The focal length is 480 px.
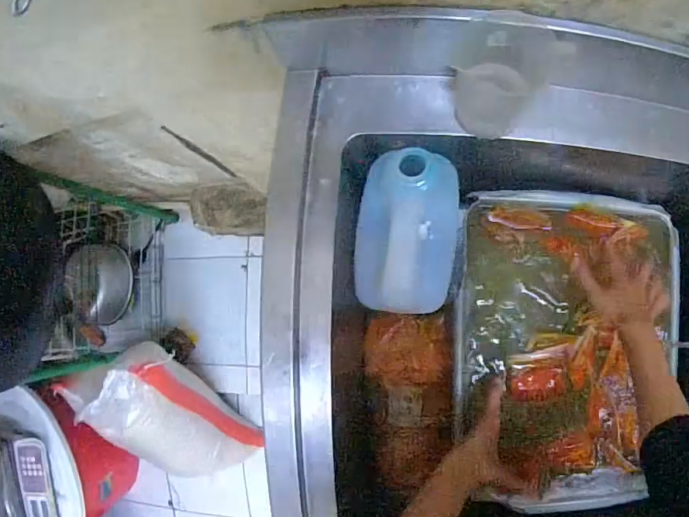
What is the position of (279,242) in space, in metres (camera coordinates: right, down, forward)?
(-0.070, -0.018, 0.504)

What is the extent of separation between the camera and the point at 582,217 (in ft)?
2.037

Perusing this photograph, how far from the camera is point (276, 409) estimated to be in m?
0.487

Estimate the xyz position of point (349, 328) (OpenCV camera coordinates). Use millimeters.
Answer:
(7, 111, 763)

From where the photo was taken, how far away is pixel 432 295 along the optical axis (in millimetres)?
554

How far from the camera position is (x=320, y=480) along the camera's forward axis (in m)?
0.485

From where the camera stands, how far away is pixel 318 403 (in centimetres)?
49.7

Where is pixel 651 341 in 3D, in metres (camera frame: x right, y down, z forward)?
(0.330, 0.084, 0.434)

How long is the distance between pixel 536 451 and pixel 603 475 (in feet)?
0.375

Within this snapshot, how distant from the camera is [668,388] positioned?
15.32 inches

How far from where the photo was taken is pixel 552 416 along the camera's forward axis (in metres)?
0.585

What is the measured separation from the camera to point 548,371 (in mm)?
599

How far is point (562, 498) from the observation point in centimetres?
56.2

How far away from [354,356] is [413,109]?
40.1cm
